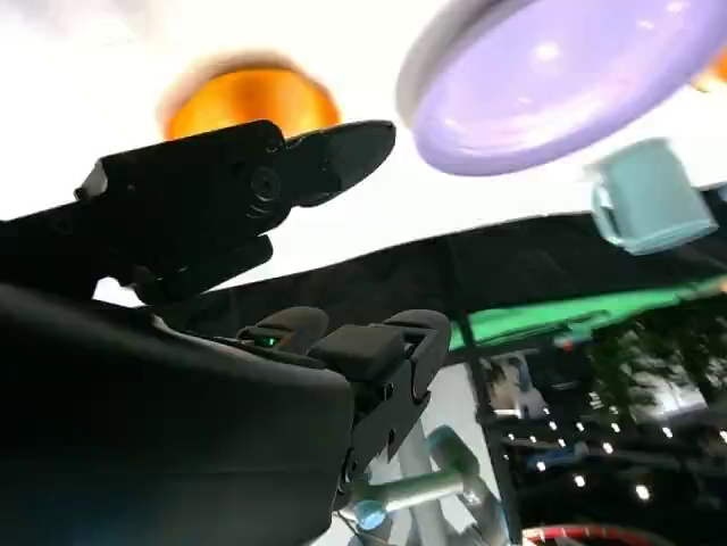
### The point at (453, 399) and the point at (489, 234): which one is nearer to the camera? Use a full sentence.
Out of the point at (453, 399) and the point at (489, 234), closest to the camera is the point at (489, 234).

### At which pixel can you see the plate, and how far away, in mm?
(568, 92), 320 mm

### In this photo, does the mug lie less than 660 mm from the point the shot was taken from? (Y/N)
Y

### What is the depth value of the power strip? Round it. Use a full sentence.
I can't see the power strip here.

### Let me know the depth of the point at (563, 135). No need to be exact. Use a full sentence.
Relative to the camera, the point at (563, 135) sits at a depth of 358 mm.

